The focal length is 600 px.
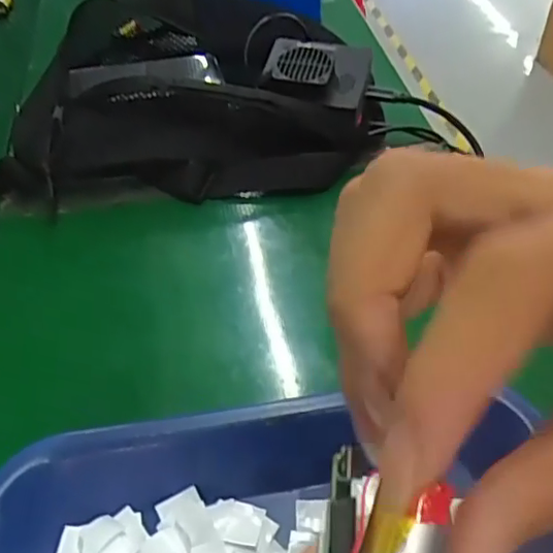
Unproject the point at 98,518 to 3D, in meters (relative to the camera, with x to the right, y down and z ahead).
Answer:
(-0.082, 0.112, 0.277)

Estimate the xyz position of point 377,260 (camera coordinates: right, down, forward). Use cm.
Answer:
(2.1, -0.3, 12.4)

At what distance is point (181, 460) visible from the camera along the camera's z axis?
0.919ft

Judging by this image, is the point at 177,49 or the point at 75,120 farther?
the point at 177,49

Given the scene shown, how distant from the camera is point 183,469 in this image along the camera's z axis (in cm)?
28.2

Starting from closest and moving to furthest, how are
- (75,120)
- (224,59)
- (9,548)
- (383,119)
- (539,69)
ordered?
(9,548) < (75,120) < (383,119) < (224,59) < (539,69)

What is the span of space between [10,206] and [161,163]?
0.380 feet

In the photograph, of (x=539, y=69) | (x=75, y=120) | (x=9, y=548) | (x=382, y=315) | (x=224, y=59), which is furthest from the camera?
(x=539, y=69)

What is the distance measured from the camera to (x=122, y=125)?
16.97 inches

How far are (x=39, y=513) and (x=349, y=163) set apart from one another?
0.305 meters

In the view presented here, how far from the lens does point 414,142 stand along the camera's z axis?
481 mm

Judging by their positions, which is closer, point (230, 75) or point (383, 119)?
point (383, 119)

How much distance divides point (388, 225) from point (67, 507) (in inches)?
8.69

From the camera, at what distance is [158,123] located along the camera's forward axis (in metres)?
0.434

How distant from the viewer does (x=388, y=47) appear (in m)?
2.263

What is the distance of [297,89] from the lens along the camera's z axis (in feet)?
1.414

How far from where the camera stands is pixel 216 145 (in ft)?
1.447

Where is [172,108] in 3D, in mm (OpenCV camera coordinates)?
(-73, -119, 431)

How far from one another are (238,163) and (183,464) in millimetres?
235

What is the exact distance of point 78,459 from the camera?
26.9cm

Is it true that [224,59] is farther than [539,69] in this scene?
No

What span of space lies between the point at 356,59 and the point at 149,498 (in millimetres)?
339
